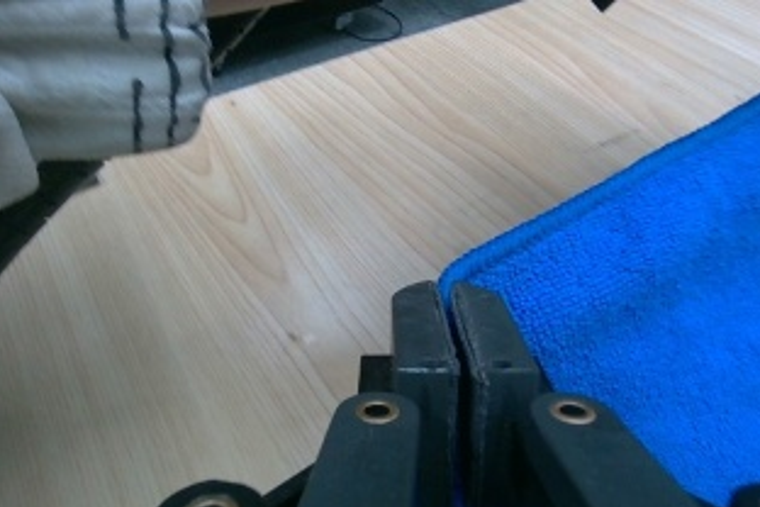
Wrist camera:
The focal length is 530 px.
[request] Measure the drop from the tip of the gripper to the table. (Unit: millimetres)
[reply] about 77 millimeters
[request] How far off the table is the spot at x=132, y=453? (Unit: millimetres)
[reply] about 0 millimeters
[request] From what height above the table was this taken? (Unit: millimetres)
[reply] about 170 millimeters
